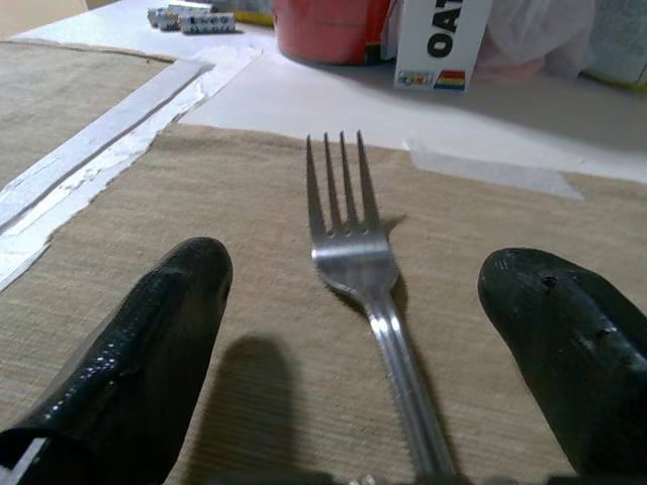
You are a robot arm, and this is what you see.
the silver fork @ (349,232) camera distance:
14 centimeters
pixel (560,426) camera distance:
7 centimeters
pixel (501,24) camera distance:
23 centimeters
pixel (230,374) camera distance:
10 centimeters
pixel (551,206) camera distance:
16 centimeters
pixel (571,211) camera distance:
16 centimeters
